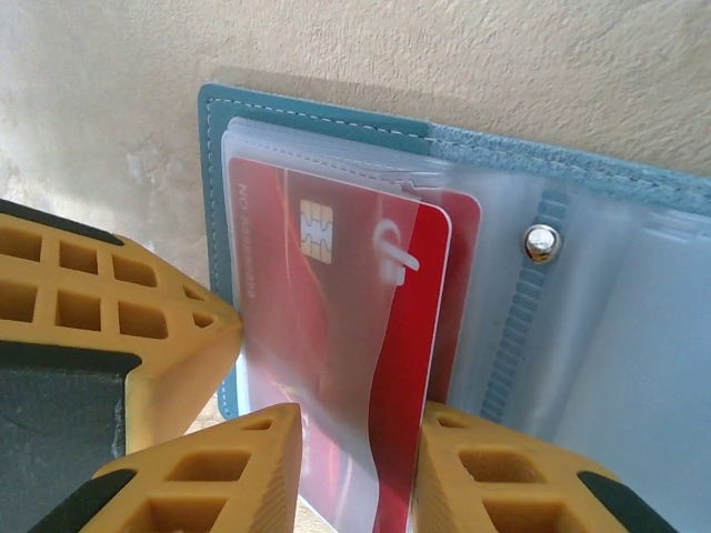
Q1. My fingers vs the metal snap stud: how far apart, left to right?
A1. 3.0 cm right

